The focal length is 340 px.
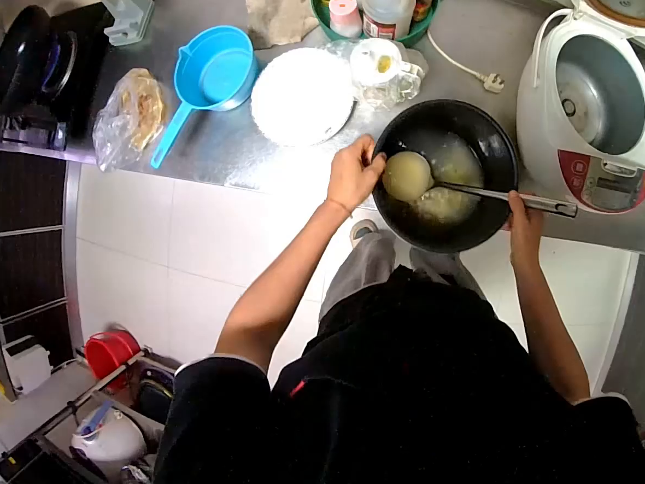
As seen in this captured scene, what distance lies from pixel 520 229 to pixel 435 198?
203mm

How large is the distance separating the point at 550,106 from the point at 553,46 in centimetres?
11.6

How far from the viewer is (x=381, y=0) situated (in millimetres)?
420

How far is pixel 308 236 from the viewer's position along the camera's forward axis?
41.4cm

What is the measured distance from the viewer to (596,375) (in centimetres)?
147.2

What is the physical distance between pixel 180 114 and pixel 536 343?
727 mm

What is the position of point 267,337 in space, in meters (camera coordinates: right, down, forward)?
(-0.070, 0.117, 0.399)

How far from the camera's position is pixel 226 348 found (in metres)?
0.39

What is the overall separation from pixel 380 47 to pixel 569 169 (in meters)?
0.35

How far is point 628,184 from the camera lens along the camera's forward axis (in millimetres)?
357

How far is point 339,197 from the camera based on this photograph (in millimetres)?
437

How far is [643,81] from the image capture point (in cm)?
34.4

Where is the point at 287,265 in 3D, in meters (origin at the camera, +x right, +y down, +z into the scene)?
(-0.043, 0.029, 0.407)

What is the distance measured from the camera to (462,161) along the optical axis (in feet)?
1.88

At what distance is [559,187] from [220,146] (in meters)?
0.64

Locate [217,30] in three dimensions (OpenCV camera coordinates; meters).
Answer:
(-0.239, -0.413, 0.562)

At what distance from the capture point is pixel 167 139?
1.924 feet

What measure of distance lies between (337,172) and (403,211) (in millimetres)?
189
